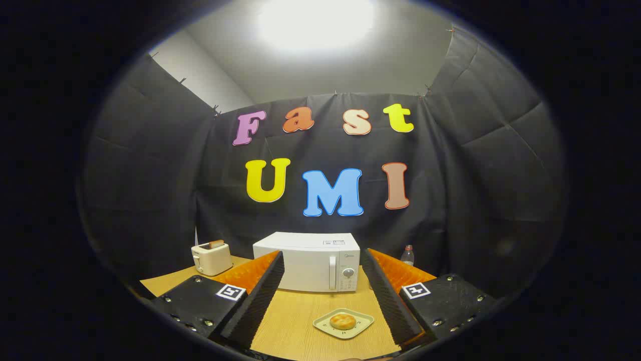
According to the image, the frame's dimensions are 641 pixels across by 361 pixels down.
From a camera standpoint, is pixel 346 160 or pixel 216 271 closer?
pixel 216 271

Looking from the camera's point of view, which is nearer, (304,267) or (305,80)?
(304,267)

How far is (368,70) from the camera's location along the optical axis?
1616mm

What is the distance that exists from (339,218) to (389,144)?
593 mm

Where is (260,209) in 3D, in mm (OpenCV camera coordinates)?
(-394, 155, 930)

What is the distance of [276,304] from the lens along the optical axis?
420 millimetres

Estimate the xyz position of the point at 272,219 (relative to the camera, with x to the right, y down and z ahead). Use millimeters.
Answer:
(-312, 218, 914)

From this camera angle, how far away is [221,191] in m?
0.966

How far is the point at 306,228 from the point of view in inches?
34.95

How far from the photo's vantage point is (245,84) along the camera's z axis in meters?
1.844

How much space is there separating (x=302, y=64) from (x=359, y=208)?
218.3 cm

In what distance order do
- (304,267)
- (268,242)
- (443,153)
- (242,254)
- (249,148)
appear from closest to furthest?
(304,267), (268,242), (443,153), (242,254), (249,148)

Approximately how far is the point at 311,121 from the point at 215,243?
102.4 cm

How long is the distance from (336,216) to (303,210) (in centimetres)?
19.1

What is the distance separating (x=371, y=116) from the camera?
3.249 feet

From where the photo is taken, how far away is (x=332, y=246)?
1.878 feet

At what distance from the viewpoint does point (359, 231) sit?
853 millimetres

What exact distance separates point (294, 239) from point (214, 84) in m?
2.341

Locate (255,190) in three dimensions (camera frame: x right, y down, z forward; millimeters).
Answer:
(-435, 27, 954)

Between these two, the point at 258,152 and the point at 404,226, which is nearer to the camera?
the point at 404,226

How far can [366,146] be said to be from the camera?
945 mm

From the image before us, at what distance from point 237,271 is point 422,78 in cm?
274.2

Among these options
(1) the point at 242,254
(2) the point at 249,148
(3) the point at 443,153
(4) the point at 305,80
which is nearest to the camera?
(3) the point at 443,153
